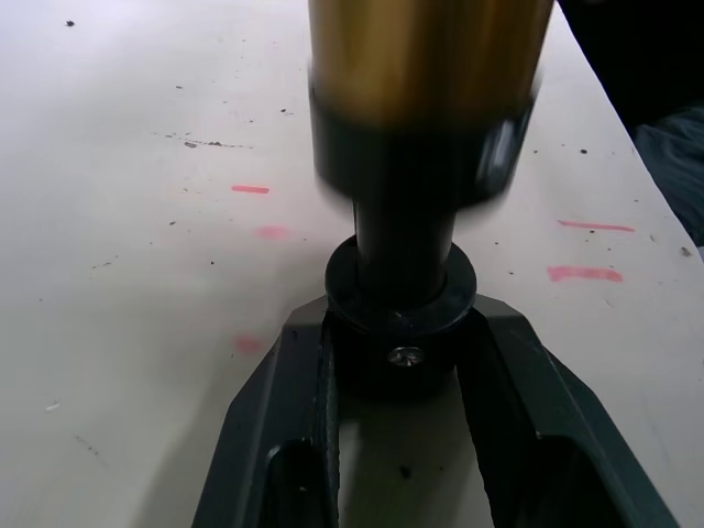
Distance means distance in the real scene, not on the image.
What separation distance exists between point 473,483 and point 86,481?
70mm

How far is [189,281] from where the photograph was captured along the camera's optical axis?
105 millimetres

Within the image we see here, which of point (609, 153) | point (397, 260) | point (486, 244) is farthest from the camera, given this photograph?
point (609, 153)

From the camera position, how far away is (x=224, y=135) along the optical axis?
143 mm

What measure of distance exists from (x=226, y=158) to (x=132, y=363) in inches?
2.75

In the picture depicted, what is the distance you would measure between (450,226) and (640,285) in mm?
74

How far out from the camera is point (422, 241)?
69 millimetres

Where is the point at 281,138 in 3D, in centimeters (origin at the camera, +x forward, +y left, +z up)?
(14.4, 2.3, 4.1)

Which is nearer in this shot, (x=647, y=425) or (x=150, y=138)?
(x=647, y=425)

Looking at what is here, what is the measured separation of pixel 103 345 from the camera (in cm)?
9.3

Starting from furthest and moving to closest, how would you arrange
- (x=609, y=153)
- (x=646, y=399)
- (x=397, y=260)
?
(x=609, y=153), (x=646, y=399), (x=397, y=260)

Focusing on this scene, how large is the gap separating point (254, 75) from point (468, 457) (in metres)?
0.15

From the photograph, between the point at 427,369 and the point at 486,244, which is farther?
the point at 486,244

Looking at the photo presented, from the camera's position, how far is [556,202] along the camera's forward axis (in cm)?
13.2

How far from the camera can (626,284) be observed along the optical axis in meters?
0.11

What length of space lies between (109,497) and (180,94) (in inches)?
5.17

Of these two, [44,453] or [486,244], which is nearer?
[44,453]

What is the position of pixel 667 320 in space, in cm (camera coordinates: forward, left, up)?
(10.6, -7.7, -1.4)

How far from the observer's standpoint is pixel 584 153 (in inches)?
5.89

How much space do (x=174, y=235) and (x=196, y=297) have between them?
0.02m

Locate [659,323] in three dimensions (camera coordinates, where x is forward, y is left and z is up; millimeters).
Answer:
(105, -75, -15)

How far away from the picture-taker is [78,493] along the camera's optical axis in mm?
75

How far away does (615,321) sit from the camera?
10.5 cm
